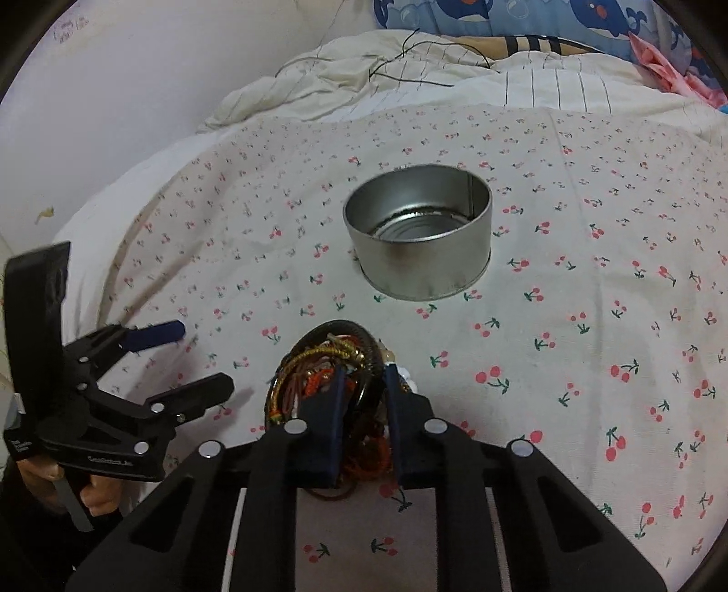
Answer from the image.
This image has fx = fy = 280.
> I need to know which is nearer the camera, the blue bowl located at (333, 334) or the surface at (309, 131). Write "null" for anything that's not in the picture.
null
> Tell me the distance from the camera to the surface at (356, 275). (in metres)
0.207
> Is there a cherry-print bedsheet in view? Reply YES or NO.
YES
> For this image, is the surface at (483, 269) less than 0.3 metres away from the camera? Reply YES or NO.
YES
